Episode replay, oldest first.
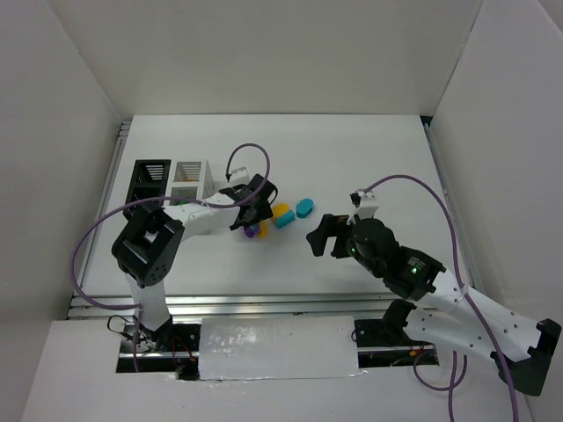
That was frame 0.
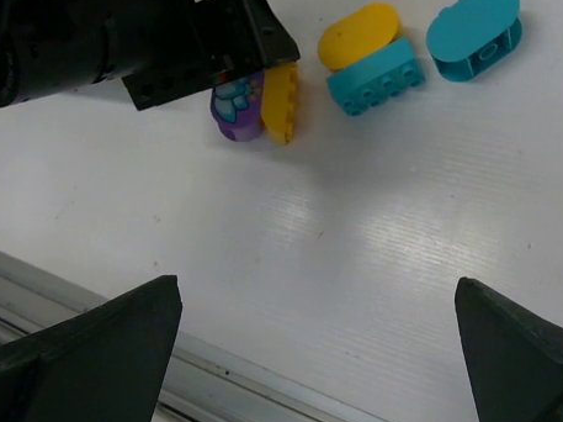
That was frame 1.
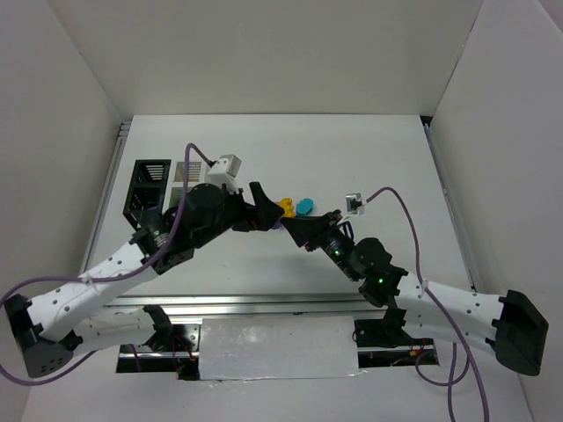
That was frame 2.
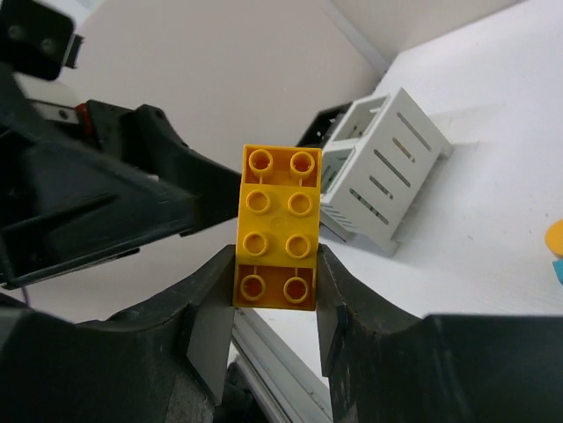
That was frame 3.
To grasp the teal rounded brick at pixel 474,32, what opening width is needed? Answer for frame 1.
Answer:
2.4 inches
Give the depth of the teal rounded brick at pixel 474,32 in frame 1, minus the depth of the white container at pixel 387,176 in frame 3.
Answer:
-5.8 inches
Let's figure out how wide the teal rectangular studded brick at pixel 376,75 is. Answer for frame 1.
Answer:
1.3 inches
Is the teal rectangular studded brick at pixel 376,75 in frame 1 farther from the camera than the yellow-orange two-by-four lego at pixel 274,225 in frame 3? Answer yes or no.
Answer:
yes
